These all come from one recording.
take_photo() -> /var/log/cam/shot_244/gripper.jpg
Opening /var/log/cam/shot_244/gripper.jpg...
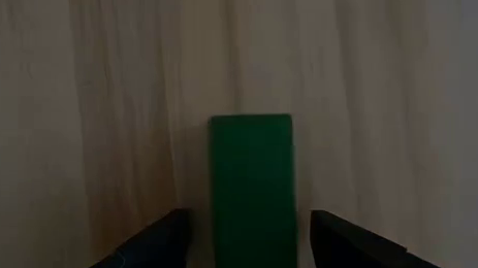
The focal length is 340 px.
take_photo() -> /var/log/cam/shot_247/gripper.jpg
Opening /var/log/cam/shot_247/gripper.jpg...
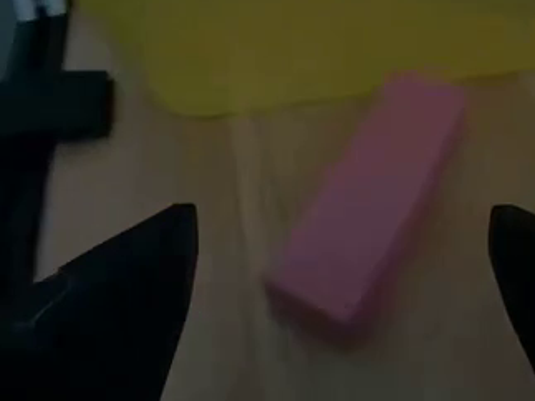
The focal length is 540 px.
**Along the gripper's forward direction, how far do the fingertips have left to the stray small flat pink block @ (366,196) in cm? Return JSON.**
{"answer_cm": 2.8}

